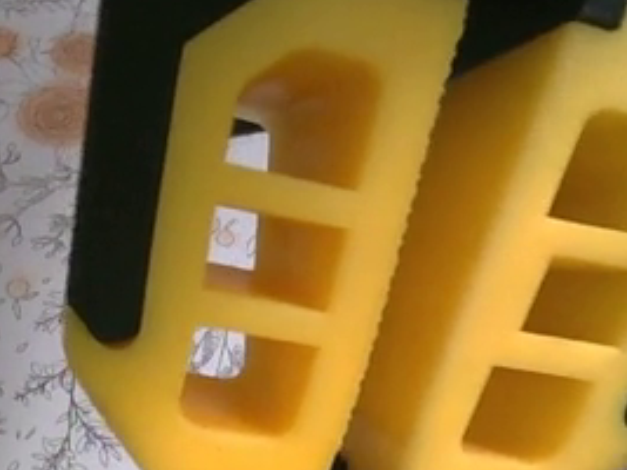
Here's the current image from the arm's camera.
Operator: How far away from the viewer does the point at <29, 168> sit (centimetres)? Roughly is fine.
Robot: 41
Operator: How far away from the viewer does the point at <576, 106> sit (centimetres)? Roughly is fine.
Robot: 7
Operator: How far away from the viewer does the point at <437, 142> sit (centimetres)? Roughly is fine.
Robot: 9
